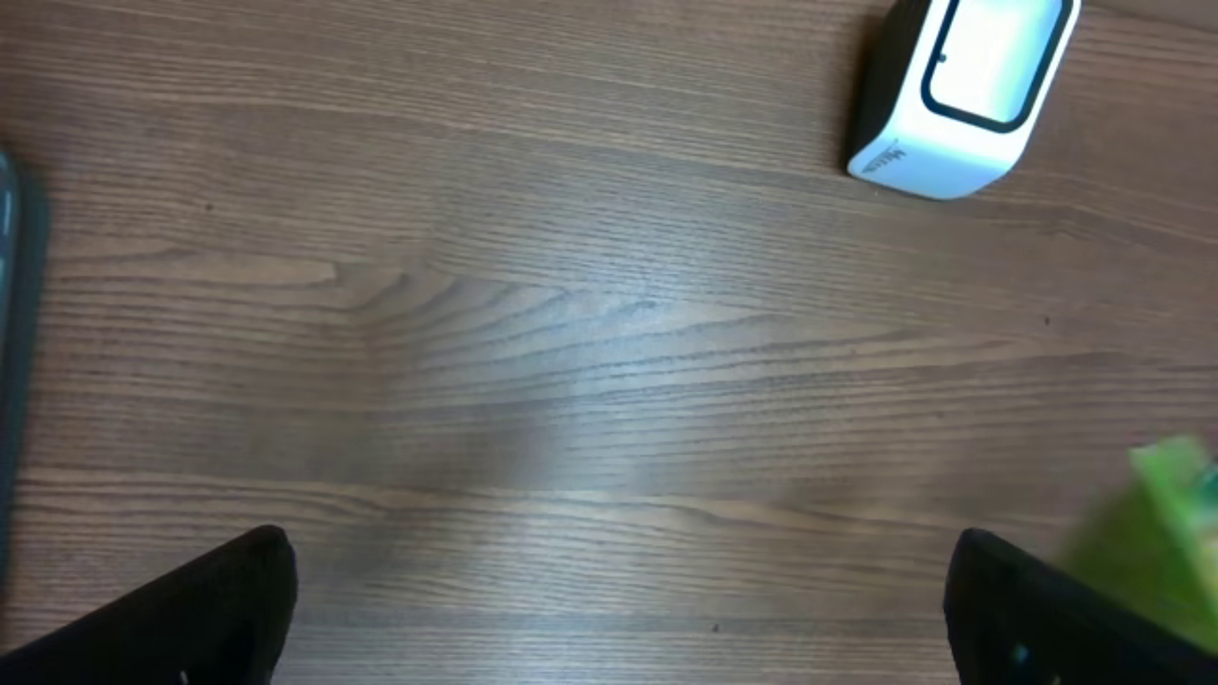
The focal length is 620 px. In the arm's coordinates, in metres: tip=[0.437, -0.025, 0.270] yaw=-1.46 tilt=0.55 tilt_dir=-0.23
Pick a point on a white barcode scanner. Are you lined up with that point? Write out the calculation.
White barcode scanner: pixel (965, 58)
Going straight down, the gripper lands at: (514, 428)
Gap right in the image ≈ 0.241 m
Gap up in the image ≈ 0.212 m
Image right, in the arm's axes = (cos(yaw), sin(yaw)) = (cos(-1.46), sin(-1.46)) = (0.111, -0.994)
Image up, in the arm's axes = (-sin(yaw), cos(yaw)) = (0.994, 0.111)
Move = gap right × image right + gap up × image up = 0.241 × (0.111, -0.994) + 0.212 × (0.994, 0.111) = (0.237, -0.216) m
Target = tip + move = (0.437, -0.025) + (0.237, -0.216) = (0.674, -0.241) m
Length of the move = √(0.237² + (-0.216)²) = 0.321 m
Lined up (within 0.02 m)? 0.321 ≥ 0.02, so no
